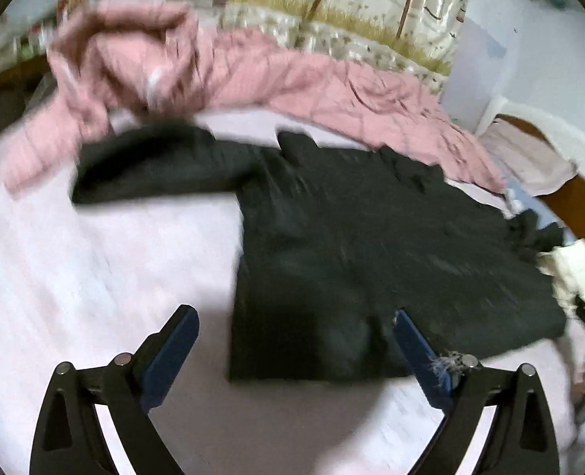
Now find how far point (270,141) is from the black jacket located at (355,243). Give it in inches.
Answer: 10.3
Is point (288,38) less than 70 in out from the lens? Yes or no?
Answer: Yes.
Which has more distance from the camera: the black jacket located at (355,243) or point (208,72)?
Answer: point (208,72)
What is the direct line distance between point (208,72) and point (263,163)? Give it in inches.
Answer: 11.4
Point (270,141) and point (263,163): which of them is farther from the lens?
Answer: point (270,141)
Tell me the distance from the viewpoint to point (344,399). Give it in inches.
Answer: 5.4
